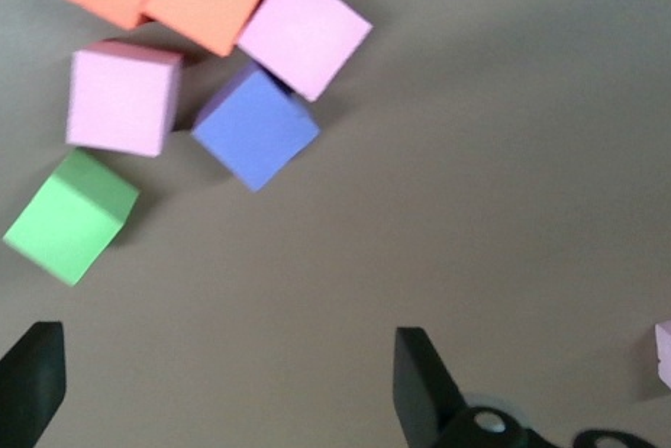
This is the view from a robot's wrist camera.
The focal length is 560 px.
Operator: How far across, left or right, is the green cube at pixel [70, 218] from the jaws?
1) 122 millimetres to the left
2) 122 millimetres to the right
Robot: 1
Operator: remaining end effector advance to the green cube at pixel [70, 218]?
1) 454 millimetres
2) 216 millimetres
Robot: 2
